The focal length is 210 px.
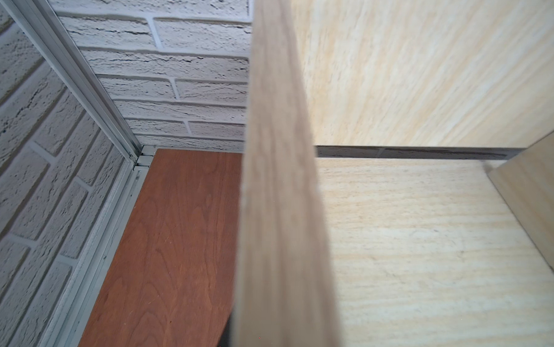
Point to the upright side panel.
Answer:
(279, 209)

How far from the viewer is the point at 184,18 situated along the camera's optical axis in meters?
0.288

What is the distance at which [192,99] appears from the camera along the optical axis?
0.399 m

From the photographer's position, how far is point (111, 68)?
13.79 inches

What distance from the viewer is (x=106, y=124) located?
41.4 centimetres

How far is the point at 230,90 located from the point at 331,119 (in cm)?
30.4

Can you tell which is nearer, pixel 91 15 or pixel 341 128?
pixel 341 128

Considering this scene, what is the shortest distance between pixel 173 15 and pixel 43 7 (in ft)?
0.588

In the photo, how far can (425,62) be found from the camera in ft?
0.332

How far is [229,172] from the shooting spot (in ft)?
1.495

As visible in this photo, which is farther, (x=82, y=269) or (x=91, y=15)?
(x=82, y=269)

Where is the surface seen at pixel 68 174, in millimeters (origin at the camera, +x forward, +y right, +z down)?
(351, -374, 2)

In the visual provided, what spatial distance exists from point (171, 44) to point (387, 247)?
1.241 feet

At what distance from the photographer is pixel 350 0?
8.2cm

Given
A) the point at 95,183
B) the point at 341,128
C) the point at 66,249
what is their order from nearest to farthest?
the point at 341,128 < the point at 66,249 < the point at 95,183

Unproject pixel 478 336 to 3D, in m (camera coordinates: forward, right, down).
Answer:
(0.110, 0.102, 0.078)

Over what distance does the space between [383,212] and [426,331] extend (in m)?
0.060

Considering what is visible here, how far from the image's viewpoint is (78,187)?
1.218 ft
